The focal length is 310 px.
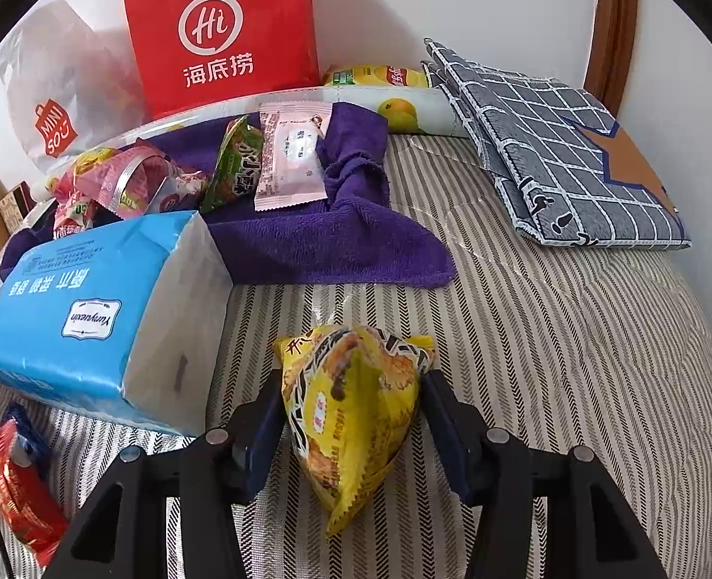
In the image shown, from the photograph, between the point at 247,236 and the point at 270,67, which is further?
the point at 270,67

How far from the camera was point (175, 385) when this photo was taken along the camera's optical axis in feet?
0.303

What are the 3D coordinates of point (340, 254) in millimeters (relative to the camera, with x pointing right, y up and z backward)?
(-8, 17, -149)

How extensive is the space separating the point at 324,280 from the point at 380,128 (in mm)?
180

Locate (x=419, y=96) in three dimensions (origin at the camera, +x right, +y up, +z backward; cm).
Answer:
(6.8, 20.8, -27.7)

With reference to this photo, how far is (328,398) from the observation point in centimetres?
8.2

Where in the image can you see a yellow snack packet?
(355, 401)

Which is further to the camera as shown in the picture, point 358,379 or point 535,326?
point 535,326

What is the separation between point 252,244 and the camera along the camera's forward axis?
0.460ft

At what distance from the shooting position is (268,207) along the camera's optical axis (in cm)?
19.6

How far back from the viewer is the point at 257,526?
3.30 inches

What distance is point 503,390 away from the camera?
12.0 centimetres

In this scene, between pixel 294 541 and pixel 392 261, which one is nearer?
pixel 294 541

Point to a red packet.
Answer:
[20, 495]

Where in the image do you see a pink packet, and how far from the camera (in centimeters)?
(293, 162), 17.9 centimeters

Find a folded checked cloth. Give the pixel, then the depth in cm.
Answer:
(560, 152), 21.7 cm

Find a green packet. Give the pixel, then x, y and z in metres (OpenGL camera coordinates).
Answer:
[237,162], at (-0.081, 0.087, -0.186)

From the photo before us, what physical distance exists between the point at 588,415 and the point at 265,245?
0.178 meters

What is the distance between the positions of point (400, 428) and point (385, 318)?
0.063 meters

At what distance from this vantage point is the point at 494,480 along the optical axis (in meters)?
0.059

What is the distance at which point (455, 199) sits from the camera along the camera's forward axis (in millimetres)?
219

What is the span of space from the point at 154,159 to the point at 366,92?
217 millimetres

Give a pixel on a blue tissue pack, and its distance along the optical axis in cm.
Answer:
[91,313], 7.6 cm
